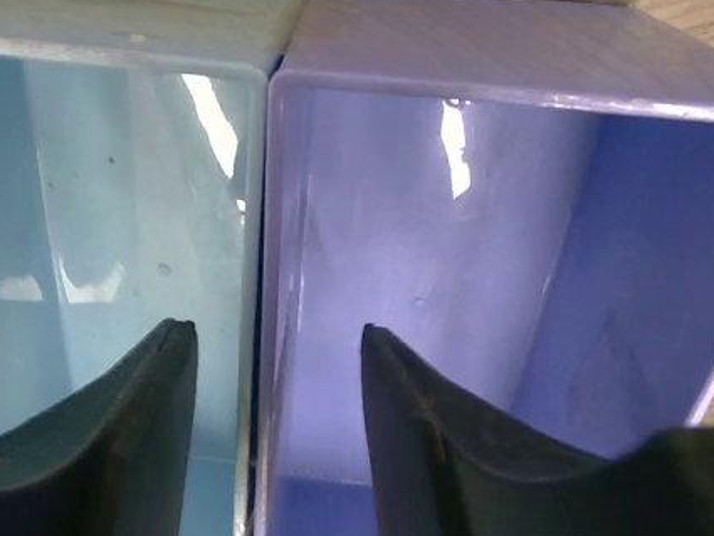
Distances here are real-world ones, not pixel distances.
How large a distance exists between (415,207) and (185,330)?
7.2 cm

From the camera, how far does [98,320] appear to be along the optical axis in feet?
0.662

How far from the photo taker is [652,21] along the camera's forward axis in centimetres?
13.8

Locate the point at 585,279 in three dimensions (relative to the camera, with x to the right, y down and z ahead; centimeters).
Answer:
(5.2, 0.3, 15.8)

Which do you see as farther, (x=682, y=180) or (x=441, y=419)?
(x=682, y=180)

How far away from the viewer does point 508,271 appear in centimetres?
18.4

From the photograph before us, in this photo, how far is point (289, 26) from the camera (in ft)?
0.346

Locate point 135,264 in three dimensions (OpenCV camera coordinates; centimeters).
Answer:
(-6.5, -0.1, 18.9)

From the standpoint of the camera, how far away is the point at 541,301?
0.614 feet

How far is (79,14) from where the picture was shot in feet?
0.324

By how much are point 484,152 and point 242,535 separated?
0.105 meters

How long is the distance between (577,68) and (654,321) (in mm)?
52

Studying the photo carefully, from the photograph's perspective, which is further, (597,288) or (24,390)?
(24,390)

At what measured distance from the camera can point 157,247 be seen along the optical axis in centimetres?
18.5

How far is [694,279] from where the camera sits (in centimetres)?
11.3

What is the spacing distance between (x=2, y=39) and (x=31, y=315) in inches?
4.58

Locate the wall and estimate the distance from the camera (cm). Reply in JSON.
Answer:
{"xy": [262, 199], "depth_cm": 9.3}

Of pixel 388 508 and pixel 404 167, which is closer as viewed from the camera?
pixel 388 508
